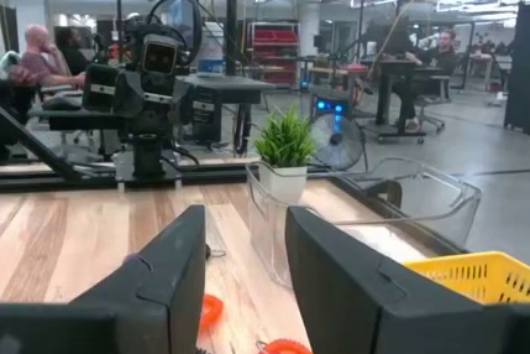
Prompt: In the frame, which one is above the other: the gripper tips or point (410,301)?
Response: The gripper tips.

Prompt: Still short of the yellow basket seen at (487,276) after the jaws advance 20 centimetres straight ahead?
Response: Yes.

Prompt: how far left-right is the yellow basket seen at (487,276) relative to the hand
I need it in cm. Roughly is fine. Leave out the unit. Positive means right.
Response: 28

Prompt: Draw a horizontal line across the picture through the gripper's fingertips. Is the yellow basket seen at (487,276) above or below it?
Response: Below.

